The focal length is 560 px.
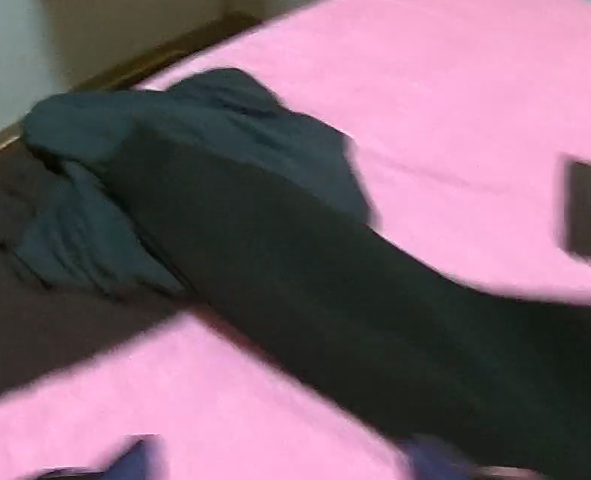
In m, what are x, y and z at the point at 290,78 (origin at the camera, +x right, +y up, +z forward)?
(-0.006, 0.230, 0.771)

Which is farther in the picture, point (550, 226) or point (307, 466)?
point (550, 226)

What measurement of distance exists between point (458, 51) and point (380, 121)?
0.262 m

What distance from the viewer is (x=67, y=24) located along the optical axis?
1.532 metres

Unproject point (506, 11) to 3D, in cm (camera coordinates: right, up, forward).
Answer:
(40.6, 45.4, 97.3)

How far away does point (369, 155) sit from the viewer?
2.081 ft

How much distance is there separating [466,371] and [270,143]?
30.4 centimetres

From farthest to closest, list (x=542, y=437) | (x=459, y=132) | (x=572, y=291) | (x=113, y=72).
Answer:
1. (x=113, y=72)
2. (x=459, y=132)
3. (x=572, y=291)
4. (x=542, y=437)

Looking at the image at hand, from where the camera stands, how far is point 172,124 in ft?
1.876

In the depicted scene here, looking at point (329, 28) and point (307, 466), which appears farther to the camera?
point (329, 28)

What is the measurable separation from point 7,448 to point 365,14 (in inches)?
34.26

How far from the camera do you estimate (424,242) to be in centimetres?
53.6

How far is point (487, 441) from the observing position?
365 mm

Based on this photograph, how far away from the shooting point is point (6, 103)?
1.502 metres

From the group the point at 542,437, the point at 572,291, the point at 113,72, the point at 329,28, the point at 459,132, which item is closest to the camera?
the point at 542,437

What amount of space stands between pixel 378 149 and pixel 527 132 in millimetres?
208

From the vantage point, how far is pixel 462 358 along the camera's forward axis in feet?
1.330

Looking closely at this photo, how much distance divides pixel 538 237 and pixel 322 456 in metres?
0.323

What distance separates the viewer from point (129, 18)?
1.680 metres

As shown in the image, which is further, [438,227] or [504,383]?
[438,227]

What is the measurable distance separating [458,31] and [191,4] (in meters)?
1.221

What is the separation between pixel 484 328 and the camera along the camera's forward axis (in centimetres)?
42.0

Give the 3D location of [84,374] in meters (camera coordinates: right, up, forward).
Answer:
(-0.167, -0.103, 0.409)
